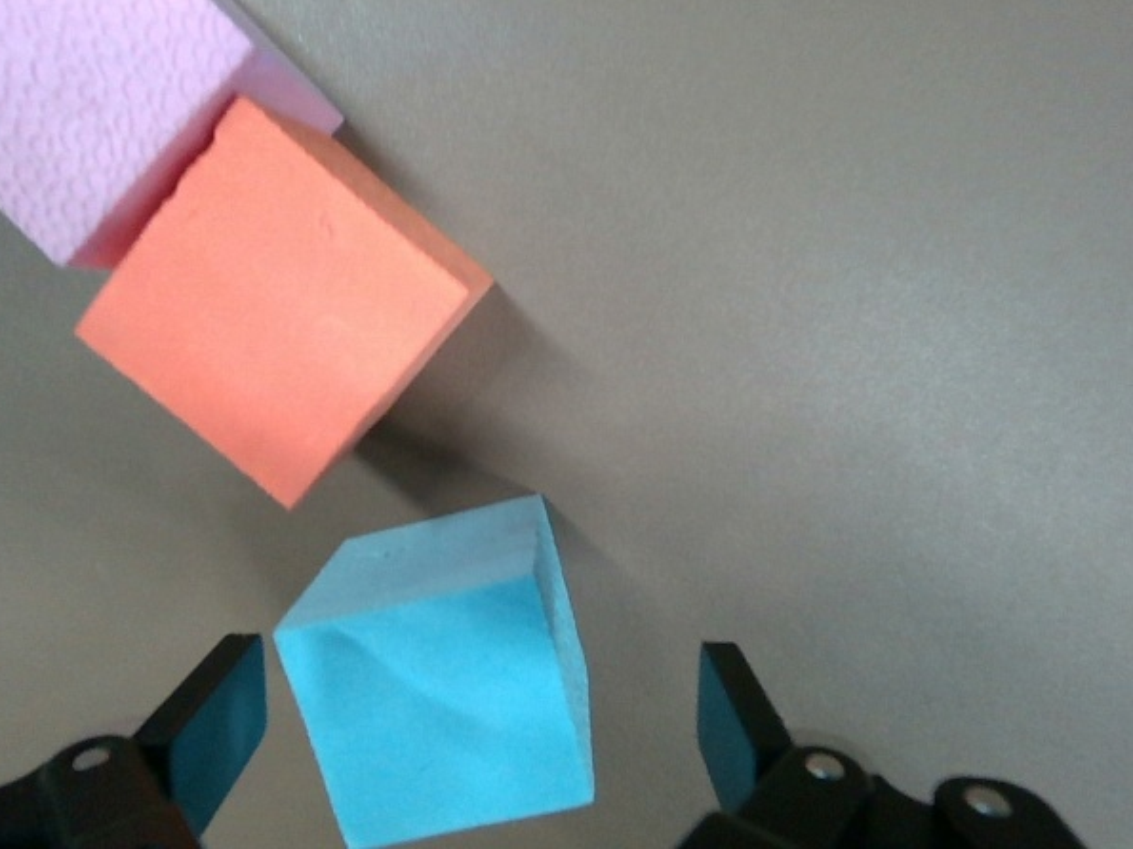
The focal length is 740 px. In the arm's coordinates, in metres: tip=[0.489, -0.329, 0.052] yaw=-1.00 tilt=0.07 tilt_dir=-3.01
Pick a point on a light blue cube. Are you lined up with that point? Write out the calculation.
Light blue cube: at (438, 688)
Where the gripper would land: (483, 678)
Offset right in the image: about -0.010 m
Offset up in the image: about -0.003 m
Image right, in the arm's axes = (cos(yaw), sin(yaw)) = (cos(-1.00), sin(-1.00)) = (0.540, -0.841)
Image up, in the arm's axes = (-sin(yaw), cos(yaw)) = (0.841, 0.540)
Move = offset right * image right + offset up * image up = -0.010 * (0.540, -0.841) + (-0.003) * (0.841, 0.540) = (-0.008, 0.007) m
Goal = tip + move = (0.489, -0.329) + (-0.008, 0.007) = (0.481, -0.322) m
Distance to move = sqrt((-0.008)^2 + 0.007^2) = 0.011 m
Lined up (within 0.02 m)? 0.011 < 0.02, so yes
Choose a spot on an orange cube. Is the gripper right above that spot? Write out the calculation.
Orange cube: at (282, 296)
Where the gripper would land: (483, 678)
Offset right in the image: about -0.039 m
Offset up in the image: about 0.086 m
Image right, in the arm's axes = (cos(yaw), sin(yaw)) = (cos(-1.00), sin(-1.00)) = (0.540, -0.841)
Image up, in the arm's axes = (-sin(yaw), cos(yaw)) = (0.841, 0.540)
Move = offset right * image right + offset up * image up = -0.039 * (0.540, -0.841) + 0.086 * (0.841, 0.540) = (0.051, 0.079) m
Goal = tip + move = (0.489, -0.329) + (0.051, 0.079) = (0.540, -0.250) m
Distance to move = sqrt(0.051^2 + 0.079^2) = 0.094 m
Lined up (within 0.02 m)? 0.094 >= 0.02, so no
